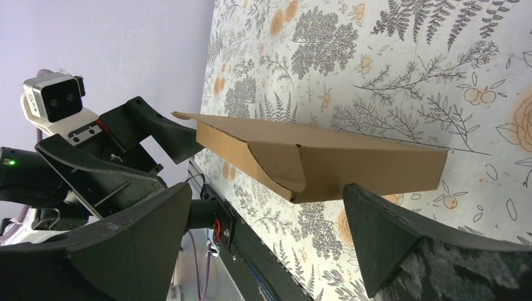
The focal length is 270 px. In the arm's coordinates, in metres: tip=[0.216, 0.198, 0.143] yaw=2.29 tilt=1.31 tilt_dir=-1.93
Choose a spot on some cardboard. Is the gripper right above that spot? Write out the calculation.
Cardboard: pixel (303, 159)
Going straight down, the gripper lands at: (268, 186)
Gap right in the image ~ 0.016 m
Gap up in the image ~ 0.014 m
Image right, in the arm's axes = (cos(yaw), sin(yaw)) = (cos(2.29), sin(2.29)) = (-0.659, 0.752)
Image up, in the arm's axes = (-sin(yaw), cos(yaw)) = (-0.752, -0.659)
Move = gap right * image right + gap up * image up = 0.016 * (-0.659, 0.752) + 0.014 * (-0.752, -0.659) = (-0.021, 0.003) m
Goal = tip + move = (0.216, 0.198) + (-0.021, 0.003) = (0.195, 0.201) m
Length of the move = sqrt((-0.021)**2 + 0.003**2) = 0.021 m
Lined up (within 0.02 m)? 0.021 >= 0.02, so no
